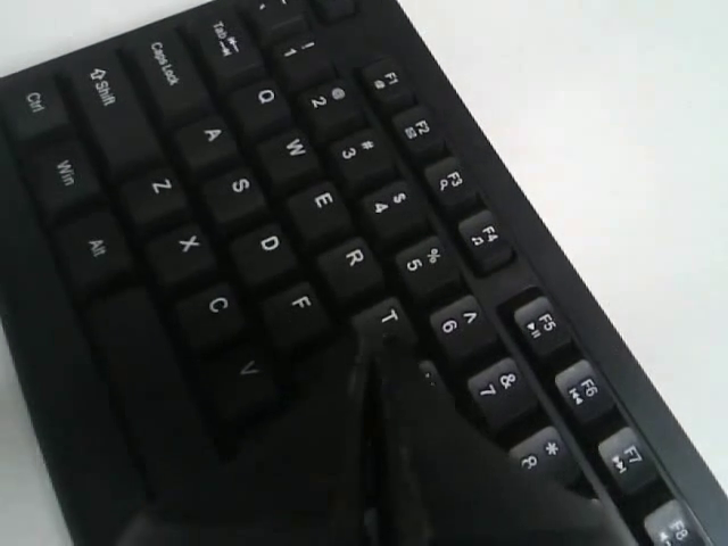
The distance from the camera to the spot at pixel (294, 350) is 14 cm.
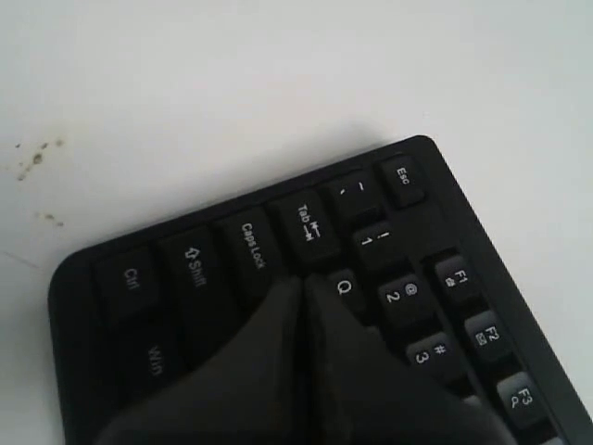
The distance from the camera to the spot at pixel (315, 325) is 9 cm.
